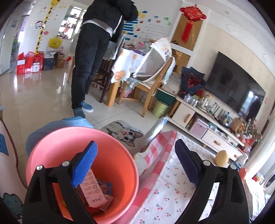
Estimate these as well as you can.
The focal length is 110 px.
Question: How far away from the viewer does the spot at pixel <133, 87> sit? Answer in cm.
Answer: about 136.9 cm

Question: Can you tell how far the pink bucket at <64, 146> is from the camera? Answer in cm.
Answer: about 20.5 cm

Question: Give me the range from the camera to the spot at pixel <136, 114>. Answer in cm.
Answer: about 148.8 cm

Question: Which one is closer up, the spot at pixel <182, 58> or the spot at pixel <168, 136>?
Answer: the spot at pixel <168, 136>

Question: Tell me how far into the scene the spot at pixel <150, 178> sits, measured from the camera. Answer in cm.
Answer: about 23.5 cm

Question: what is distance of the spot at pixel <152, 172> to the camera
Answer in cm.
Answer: about 26.0 cm

